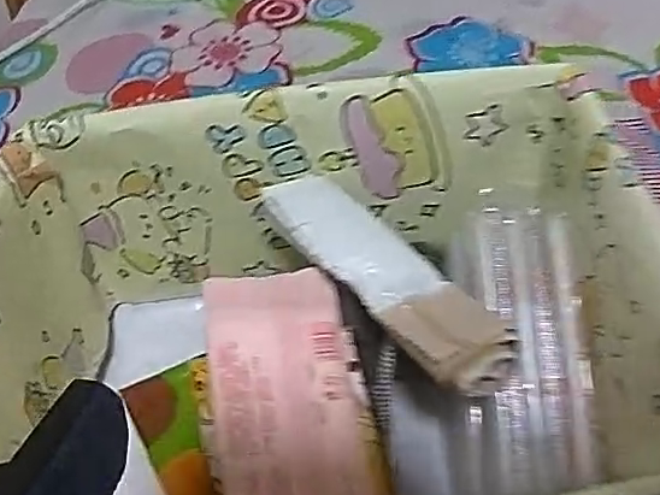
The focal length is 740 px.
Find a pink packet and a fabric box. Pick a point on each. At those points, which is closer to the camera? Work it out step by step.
Pink packet: pixel (288, 455), depth ≈ 18.3 cm
Fabric box: pixel (101, 211), depth ≈ 24.6 cm
Depths: 18.3 < 24.6
Closer to the camera: pink packet
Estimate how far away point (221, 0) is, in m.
0.488
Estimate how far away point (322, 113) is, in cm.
23.7
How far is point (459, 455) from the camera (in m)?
0.201
